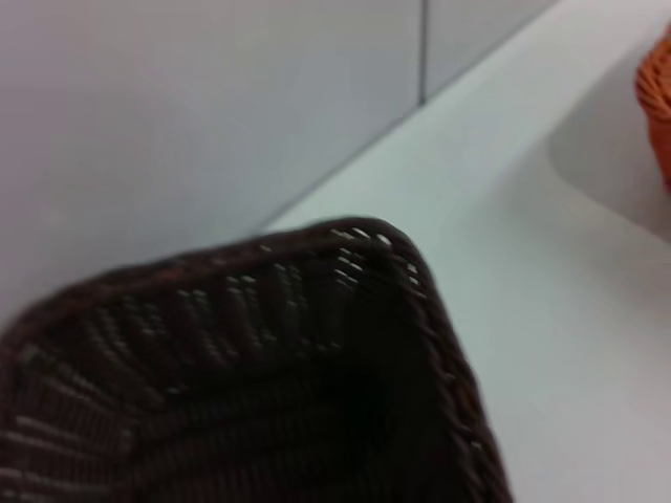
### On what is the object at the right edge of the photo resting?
A white surface

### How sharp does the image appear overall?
The image is somewhat blurry, with soft edges throughout.

### what is distance of the brown basket at (263, 389) to the camera
Measure in mm. No need to be exact.
approx. 401mm

### What's the distance between the point at (160, 419) and the point at (238, 397) (mm)? No need to be exact.
approx. 50mm

### Estimate how far the point at (206, 375) lies from the brown basket at (263, 389) in the physical scene. Measure in mm. No need to be exact.
approx. 38mm

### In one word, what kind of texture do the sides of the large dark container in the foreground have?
Woven

### Please tell me the depth of the point at (238, 397) as seen from the camera. Measure in mm. No need to be exact.
approx. 400mm

